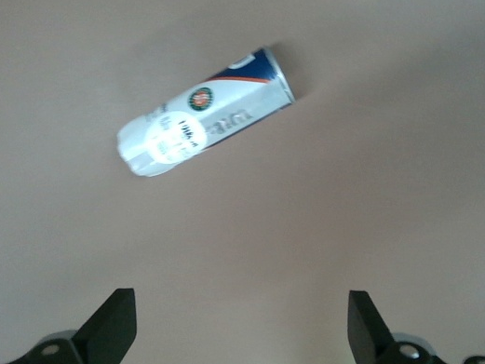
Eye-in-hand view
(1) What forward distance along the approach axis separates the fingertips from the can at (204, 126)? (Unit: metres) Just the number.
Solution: 0.254
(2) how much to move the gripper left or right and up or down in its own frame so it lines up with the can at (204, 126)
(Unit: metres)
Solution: left 0.058, up 0.094
